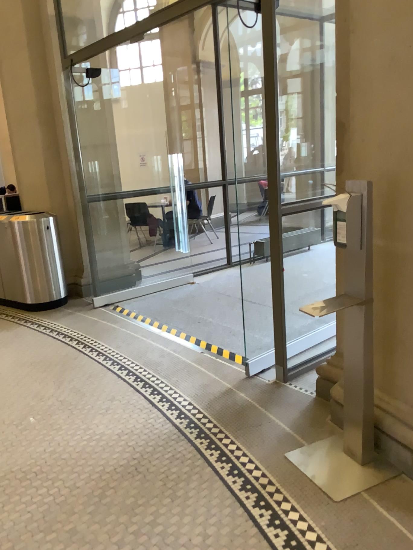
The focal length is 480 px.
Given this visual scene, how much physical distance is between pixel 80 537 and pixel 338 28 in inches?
99.5

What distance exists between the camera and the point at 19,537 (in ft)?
6.59

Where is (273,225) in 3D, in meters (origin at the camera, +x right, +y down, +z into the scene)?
(0.41, -0.30, 2.94)

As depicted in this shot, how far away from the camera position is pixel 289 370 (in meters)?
3.31

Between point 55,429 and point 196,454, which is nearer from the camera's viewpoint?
point 196,454

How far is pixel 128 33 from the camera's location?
12.3ft

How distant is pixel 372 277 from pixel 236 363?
1.49m

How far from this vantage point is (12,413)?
3.03 m

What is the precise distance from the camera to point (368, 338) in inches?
85.1

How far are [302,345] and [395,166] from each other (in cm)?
188

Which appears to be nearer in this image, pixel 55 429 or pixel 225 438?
pixel 225 438

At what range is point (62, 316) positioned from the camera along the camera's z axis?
16.1 feet

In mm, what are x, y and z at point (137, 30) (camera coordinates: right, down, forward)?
(-533, -1880, 3698)

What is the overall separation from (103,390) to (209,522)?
1441 millimetres

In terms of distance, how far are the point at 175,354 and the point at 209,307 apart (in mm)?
1147

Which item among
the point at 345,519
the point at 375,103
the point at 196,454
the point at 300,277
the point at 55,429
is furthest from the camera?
the point at 300,277

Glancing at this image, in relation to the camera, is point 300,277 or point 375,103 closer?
point 375,103

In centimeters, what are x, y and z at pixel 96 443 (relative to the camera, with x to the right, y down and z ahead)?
(-61, 93, 265)

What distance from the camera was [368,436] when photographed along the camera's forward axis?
231 centimetres

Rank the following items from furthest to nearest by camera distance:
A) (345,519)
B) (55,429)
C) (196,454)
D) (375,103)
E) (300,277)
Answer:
(300,277) > (55,429) > (196,454) > (375,103) > (345,519)

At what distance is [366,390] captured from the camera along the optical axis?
7.38 feet

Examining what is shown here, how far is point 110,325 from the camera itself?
4.54 meters

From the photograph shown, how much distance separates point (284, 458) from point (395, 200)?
1349 mm
